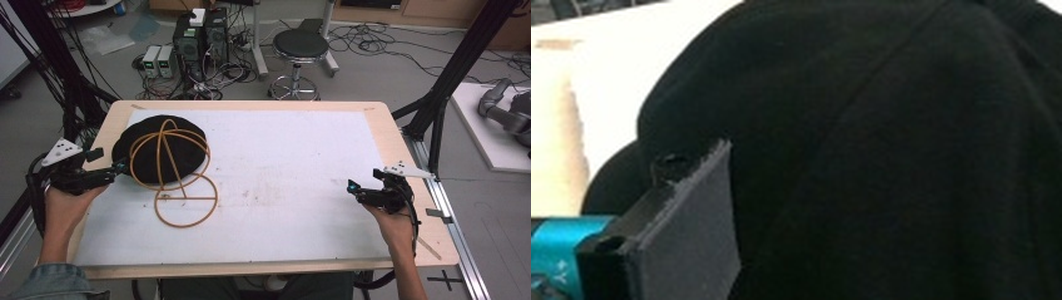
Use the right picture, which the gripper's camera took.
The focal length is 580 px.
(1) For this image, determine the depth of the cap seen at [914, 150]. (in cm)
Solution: 16.9
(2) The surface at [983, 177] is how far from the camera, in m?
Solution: 0.166
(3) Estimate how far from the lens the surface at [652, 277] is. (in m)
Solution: 0.075
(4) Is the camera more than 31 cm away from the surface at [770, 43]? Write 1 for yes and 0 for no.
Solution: 0
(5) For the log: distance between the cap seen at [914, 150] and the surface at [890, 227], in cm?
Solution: 2.4
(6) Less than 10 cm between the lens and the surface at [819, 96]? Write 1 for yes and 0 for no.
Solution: 0
